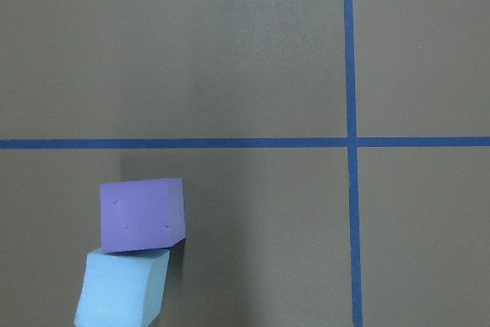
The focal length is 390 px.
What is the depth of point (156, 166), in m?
0.416
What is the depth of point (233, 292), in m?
0.400
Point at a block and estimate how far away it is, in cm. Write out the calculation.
Location: (141, 211)
Edges: (101, 218), (183, 212)
Size in pixels = √((183 − 101)² + (218 − 212)²) = 82 px
Real size ≈ 7.8 cm
Distance from the camera = focal length × real size ÷ size in pixels = 390 × 7.8 ÷ 82 = 37.1 cm
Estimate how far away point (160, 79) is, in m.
0.429
